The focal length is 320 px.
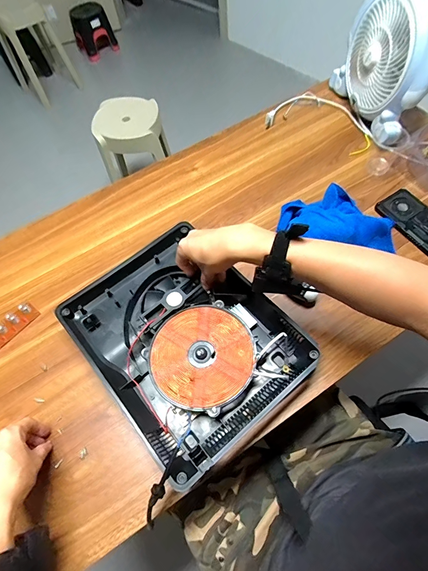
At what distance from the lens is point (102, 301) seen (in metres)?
0.552

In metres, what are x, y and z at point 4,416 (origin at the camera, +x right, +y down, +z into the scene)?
(-0.329, 0.206, 0.502)

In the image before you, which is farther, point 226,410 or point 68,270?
point 68,270

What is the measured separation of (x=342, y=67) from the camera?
2.644 feet

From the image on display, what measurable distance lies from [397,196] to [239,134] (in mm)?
390

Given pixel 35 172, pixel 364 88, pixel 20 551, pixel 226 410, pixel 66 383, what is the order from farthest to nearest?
pixel 35 172
pixel 364 88
pixel 66 383
pixel 226 410
pixel 20 551

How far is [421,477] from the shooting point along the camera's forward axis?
12.26 inches

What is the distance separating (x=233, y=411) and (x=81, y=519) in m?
0.251

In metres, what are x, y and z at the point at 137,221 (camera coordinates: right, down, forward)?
(-0.158, -0.130, 0.679)

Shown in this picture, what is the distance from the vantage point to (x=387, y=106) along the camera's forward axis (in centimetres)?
69.8

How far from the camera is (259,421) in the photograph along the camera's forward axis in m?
0.464

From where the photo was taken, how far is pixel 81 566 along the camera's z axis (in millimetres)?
398

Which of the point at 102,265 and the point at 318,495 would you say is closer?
the point at 318,495

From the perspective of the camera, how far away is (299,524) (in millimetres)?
473

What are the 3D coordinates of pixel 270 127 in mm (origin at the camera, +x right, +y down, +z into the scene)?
(138, -381, 806)

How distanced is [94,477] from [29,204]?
7.542 ft

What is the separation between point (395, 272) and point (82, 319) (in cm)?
46.5

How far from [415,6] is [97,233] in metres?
0.734

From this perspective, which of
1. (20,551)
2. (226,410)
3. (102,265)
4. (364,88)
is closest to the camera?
(20,551)

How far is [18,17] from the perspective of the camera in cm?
198.3

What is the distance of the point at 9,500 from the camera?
13.49 inches

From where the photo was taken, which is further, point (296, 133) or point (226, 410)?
point (296, 133)

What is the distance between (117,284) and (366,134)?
65.5 centimetres
